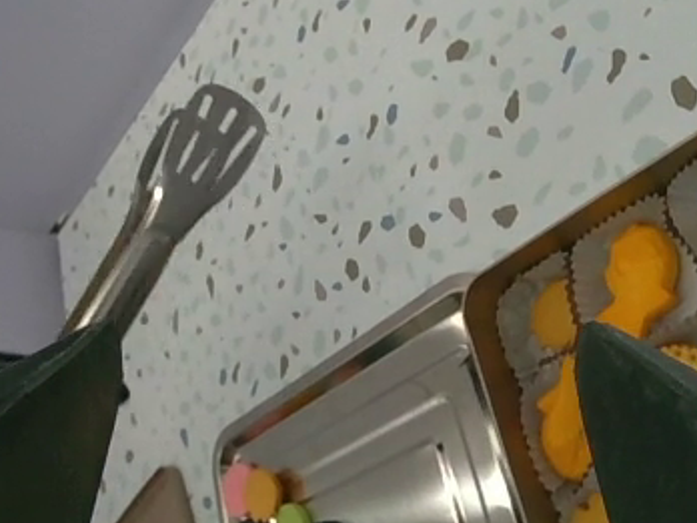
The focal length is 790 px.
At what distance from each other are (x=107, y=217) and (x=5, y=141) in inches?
6.30

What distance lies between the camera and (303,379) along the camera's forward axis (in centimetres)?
61.1

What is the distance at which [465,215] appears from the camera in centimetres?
51.3

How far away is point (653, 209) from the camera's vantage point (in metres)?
0.385

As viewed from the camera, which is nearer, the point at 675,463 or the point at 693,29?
the point at 675,463

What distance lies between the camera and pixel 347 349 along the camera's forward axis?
1.885ft

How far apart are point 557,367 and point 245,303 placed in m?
0.353

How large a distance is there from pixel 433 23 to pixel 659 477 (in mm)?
491

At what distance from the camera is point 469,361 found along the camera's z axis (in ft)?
1.622

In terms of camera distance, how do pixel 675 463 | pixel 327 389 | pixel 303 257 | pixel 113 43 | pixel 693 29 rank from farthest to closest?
pixel 113 43, pixel 303 257, pixel 327 389, pixel 693 29, pixel 675 463

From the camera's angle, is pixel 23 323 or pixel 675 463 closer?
pixel 675 463

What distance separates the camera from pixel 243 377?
69.4cm

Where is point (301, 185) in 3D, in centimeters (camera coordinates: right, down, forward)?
(-3.9, -6.4, 66.1)

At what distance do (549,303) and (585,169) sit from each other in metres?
0.081

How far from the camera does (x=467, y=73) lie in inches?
20.70

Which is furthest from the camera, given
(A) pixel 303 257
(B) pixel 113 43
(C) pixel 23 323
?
(C) pixel 23 323

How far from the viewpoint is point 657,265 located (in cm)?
38.2

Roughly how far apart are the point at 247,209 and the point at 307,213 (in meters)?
0.096

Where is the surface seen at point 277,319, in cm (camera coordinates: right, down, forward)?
(-6.0, 4.9, 66.5)

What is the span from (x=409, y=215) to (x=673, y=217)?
0.211 metres

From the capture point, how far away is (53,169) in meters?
1.048

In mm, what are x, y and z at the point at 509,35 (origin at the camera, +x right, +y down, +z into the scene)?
(103, -145, 500)

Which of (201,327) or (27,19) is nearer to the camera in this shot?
(201,327)
